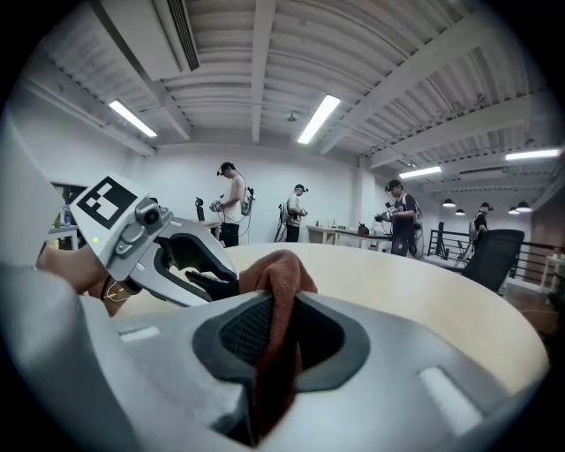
Tell which is farther away: point [322, 171] or point [212, 110].
point [322, 171]
What's the length of the vector from point [397, 289] to point [198, 303]?
0.45m
With point [198, 303] as zero, what's the depth of point [209, 153]?
2.73m
how far is it point [322, 171] to point [380, 154]
1.77m
Judging from the image, how far is point [212, 110] from point [292, 186]?
2.55m
Point [397, 289] or point [380, 154]: which one is nearer the camera?
point [397, 289]
Checking: how far is point [292, 186] from my camera right now?
3.30m
